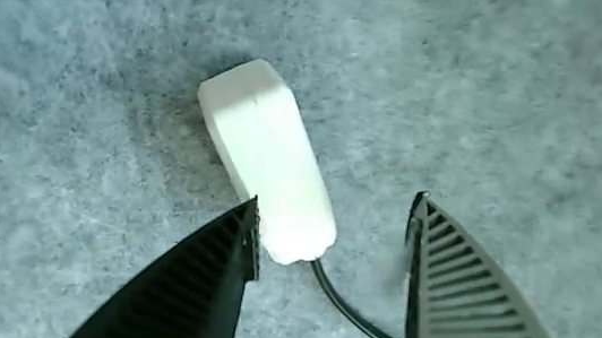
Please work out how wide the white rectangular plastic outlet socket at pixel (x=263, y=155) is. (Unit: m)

0.02 m

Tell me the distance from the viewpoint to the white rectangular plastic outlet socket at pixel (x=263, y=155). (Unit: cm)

12 cm

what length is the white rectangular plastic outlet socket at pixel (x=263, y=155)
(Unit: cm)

6 cm

